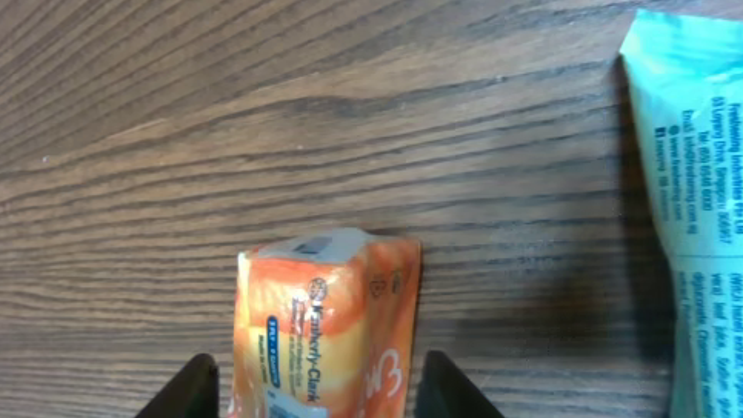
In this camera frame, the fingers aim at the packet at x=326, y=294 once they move up.
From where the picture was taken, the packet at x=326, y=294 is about 3in away.
